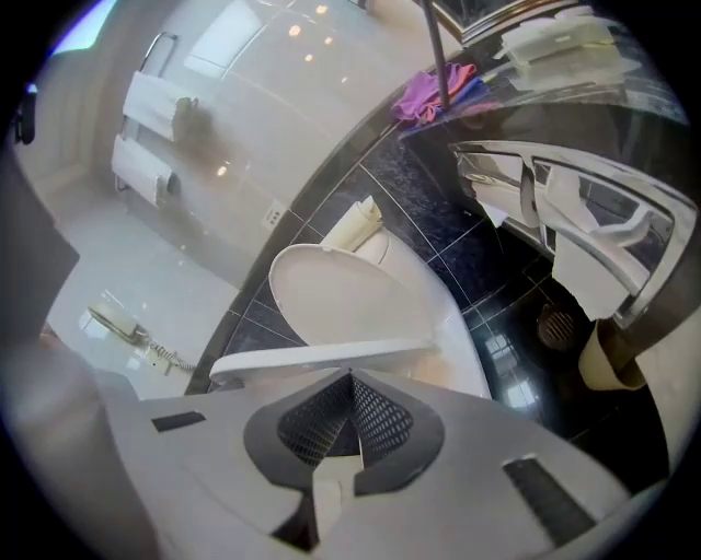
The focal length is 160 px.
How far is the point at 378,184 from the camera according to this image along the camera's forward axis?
16.21 inches

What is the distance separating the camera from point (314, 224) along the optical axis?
488mm

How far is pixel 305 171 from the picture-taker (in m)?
0.39

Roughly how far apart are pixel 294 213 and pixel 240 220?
19.2cm

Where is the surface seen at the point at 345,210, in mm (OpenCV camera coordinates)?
(-15, -221, 461)

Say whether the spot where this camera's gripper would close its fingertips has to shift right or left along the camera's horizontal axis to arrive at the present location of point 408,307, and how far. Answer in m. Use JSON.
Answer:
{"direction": "right", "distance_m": 0.139}

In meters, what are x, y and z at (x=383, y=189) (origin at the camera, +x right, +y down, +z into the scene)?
(0.093, -0.269, 0.420)

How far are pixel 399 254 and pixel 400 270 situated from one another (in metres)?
0.06

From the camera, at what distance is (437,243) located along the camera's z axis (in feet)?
1.72

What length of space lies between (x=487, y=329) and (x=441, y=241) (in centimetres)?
49.1

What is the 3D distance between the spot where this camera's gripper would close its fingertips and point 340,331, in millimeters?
356

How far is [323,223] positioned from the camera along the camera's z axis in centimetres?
48.7

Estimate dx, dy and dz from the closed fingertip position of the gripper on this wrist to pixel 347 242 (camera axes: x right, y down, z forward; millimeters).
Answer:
(-1, -165, 313)

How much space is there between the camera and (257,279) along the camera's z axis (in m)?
0.63

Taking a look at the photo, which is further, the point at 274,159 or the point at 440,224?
the point at 440,224

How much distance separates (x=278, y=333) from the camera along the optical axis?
703mm

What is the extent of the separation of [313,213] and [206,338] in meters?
0.57

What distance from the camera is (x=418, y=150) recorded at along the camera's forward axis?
0.32m

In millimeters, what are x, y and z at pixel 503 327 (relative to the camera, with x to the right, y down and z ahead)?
(679, 188, 570)

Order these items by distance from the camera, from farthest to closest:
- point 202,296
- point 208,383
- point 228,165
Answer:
1. point 202,296
2. point 208,383
3. point 228,165

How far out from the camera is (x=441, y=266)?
1.925ft

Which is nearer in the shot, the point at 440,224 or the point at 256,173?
the point at 256,173

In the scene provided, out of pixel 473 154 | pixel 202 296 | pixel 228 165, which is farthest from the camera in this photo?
pixel 202 296

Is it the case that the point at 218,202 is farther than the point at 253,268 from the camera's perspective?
No

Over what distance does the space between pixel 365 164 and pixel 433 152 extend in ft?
0.58

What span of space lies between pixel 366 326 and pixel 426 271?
239 mm

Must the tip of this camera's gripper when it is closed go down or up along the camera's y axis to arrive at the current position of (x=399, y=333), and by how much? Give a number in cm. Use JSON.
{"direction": "down", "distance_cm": 7.2}
